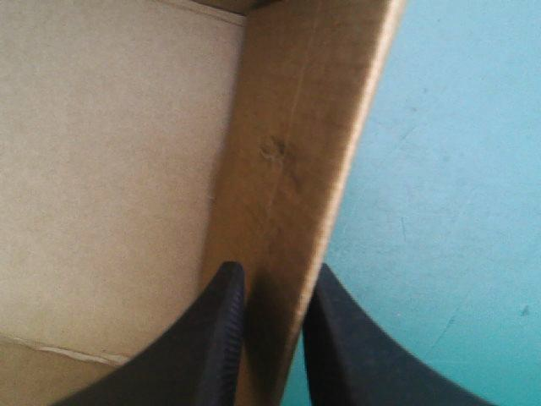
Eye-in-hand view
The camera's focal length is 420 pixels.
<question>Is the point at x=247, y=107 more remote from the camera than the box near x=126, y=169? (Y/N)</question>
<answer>N</answer>
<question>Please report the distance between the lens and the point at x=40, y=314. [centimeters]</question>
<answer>About 19.9 centimeters</answer>
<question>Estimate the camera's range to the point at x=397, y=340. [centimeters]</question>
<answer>About 21.2 centimeters</answer>
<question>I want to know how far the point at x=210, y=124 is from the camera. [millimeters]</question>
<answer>About 184 millimeters</answer>
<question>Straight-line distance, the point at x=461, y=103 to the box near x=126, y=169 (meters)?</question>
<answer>About 0.157 meters</answer>
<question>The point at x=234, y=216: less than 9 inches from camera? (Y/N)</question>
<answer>Y</answer>
